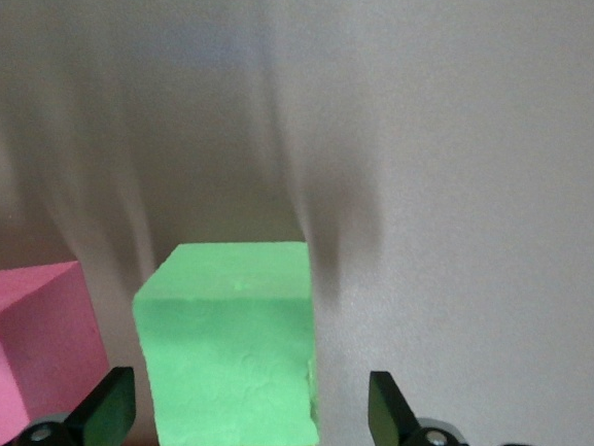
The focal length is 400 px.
State whether the pinkish-red block at pixel <7, 350> appears left or right of the gripper. Tell me briefly. Answer: The answer is left.
Lining up with the green block at pixel <229, 344> — what's the left/right and up/down move for the gripper? Tell me briefly. Answer: 0.5 centimeters left and 3.2 centimeters up should do it.
Up-down offset from the TCP line to the pinkish-red block at pixel <7, 350>, per the wrist camera? Tell me briefly. Answer: 2.6 centimeters up relative to the gripper axis.
In this picture, how far from the camera is the pinkish-red block at pixel <7, 350>? Tell me briefly. Answer: Approximately 13.9 centimeters.
